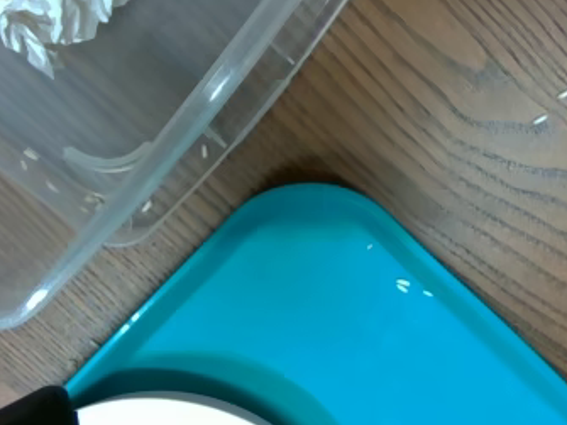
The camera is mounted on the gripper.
<question>Which sits in front relative to the camera, pixel (281, 75) or pixel (80, 391)? Answer in JSON.</question>
<answer>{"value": "pixel (281, 75)"}</answer>
<question>please estimate depth for pixel (295, 185)
Report lengths in cm. A rough figure will do. Answer in JSON.</question>
<answer>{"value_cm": 25}</answer>
<question>What depth would a depth sensor at the camera report for pixel (124, 244)? Report lengths in cm. A rough figure will do. Answer in JSON.</question>
<answer>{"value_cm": 27}</answer>
